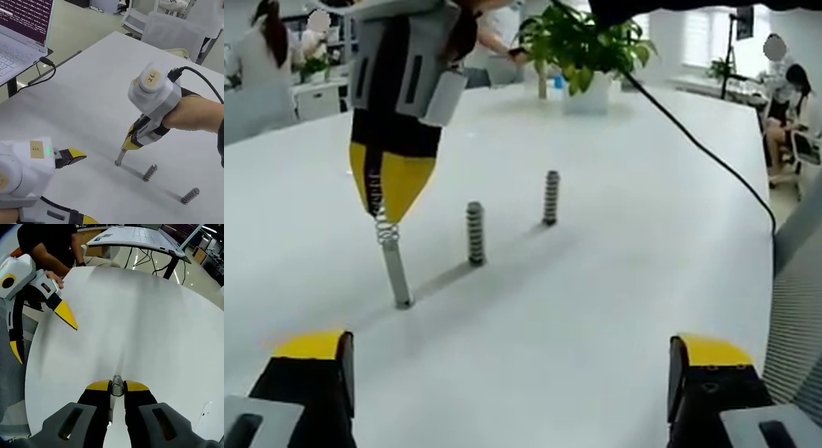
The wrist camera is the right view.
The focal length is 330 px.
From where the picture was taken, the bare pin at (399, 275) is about 22 cm away.
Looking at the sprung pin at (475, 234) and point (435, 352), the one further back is the sprung pin at (475, 234).
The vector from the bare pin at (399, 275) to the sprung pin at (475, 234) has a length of 8 cm.
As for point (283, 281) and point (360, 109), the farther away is point (283, 281).
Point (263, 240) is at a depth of 30 cm.
